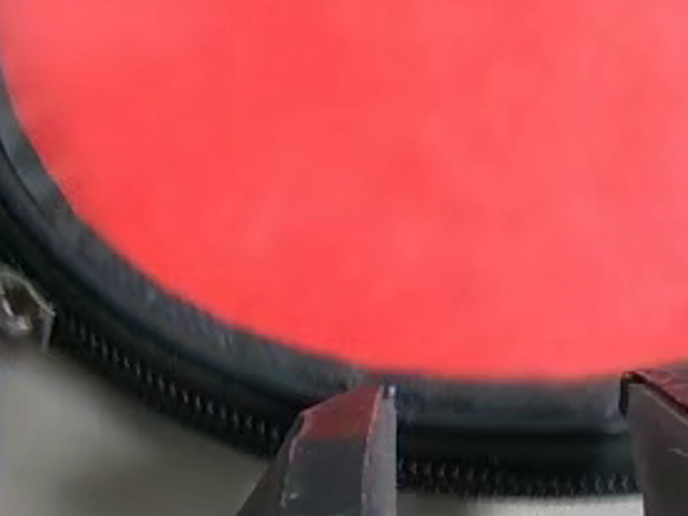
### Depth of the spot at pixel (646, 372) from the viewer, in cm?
Somewhere near 10 cm.

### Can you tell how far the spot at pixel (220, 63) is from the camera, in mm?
Looks like 135 mm.

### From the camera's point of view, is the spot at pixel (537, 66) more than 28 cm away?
no

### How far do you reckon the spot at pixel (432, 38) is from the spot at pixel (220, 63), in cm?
I'd say 3 cm.

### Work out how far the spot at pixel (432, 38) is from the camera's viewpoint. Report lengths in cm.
14 cm from the camera.

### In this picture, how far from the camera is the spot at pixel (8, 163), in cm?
The spot at pixel (8, 163) sits about 13 cm away.

